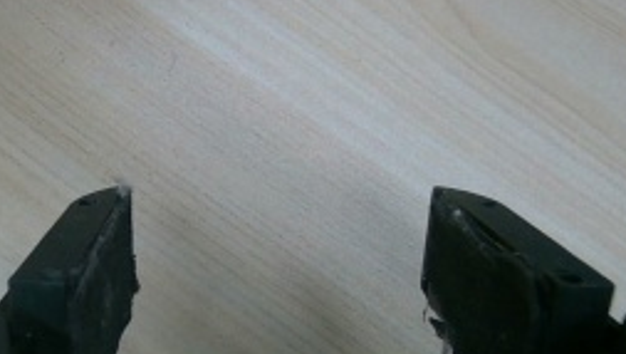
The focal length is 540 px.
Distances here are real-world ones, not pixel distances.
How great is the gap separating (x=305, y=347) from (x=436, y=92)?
7.8 cm

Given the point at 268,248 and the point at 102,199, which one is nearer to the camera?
the point at 102,199

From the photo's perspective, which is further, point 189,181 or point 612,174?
point 612,174

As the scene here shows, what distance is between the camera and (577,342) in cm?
7.3

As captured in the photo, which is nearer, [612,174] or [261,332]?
[261,332]

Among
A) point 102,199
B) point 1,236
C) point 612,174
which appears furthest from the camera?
point 612,174

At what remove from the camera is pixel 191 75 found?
140 mm

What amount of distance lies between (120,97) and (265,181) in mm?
43

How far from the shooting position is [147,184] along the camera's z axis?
5.03 inches

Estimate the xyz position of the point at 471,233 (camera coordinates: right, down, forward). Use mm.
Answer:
(24, 9, 87)

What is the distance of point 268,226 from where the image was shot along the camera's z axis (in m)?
0.13

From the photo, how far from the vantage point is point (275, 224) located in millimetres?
132

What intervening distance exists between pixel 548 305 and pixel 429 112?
0.09m

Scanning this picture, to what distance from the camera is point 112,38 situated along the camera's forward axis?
0.452ft

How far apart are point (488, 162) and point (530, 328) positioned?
0.271ft

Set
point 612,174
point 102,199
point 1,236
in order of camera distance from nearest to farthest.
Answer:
point 102,199
point 1,236
point 612,174

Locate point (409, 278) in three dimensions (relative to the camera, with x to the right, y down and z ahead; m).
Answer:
(0.023, 0.025, 0.136)

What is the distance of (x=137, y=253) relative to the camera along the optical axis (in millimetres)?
122

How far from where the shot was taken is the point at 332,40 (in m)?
0.15

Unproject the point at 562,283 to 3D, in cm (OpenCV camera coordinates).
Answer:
(3.0, 1.3, 7.1)

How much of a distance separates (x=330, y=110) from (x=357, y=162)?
0.052ft

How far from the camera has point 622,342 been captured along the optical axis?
0.07 meters

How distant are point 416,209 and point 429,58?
1.75 inches
